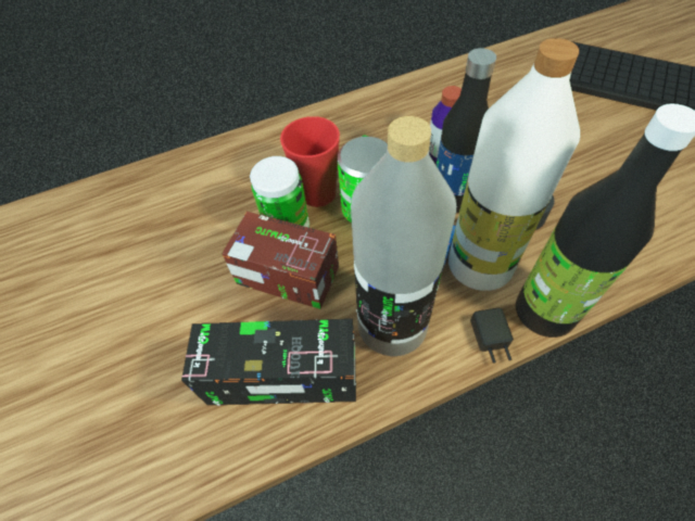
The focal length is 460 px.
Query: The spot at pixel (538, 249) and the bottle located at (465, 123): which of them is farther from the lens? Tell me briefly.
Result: Probably the spot at pixel (538, 249).
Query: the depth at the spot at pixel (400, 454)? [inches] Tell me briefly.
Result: Around 52.1 inches.
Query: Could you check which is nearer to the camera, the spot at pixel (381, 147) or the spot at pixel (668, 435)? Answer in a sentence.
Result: The nearer one is the spot at pixel (381, 147).
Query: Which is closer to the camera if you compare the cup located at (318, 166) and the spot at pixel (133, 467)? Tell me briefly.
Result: The spot at pixel (133, 467), I think.
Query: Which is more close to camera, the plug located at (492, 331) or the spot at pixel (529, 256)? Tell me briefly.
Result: Closer: the plug located at (492, 331)
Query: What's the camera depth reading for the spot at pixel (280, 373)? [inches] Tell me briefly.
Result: About 18.1 inches.
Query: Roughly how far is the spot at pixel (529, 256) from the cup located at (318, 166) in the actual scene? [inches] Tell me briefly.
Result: Straight line: 12.2 inches.
